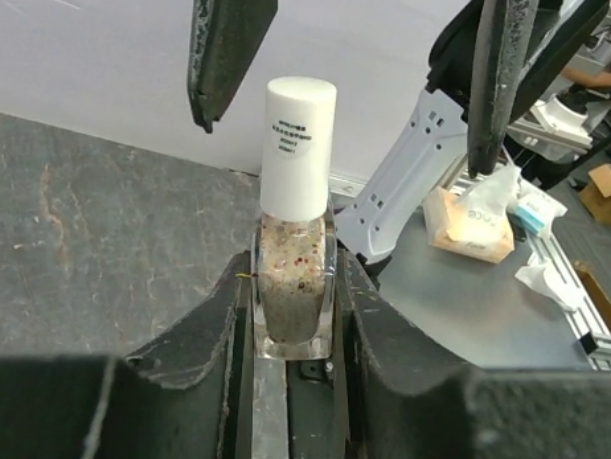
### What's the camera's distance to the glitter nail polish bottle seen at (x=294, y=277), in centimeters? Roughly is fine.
12 cm

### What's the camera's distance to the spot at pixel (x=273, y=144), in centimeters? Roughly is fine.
11 cm

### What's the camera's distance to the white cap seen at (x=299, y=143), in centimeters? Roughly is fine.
11 cm

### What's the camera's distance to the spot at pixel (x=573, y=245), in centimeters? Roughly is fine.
277 cm

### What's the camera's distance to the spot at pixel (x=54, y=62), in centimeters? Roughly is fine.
73 cm

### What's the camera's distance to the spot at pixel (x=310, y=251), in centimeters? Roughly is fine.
12 cm

